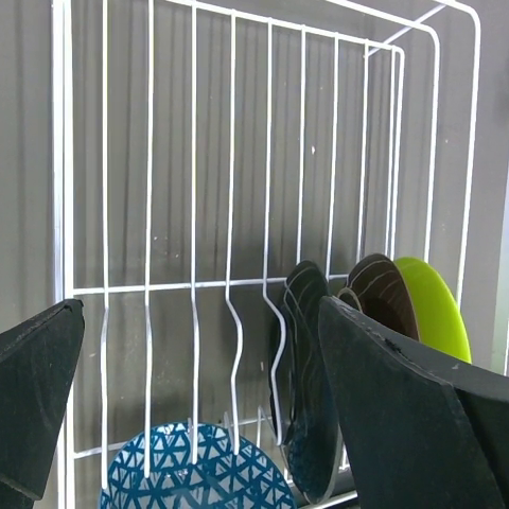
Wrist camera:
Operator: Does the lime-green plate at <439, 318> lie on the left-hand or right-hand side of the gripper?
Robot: Right, judging by the image.
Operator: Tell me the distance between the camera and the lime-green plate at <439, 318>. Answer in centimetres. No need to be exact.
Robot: 25 cm.
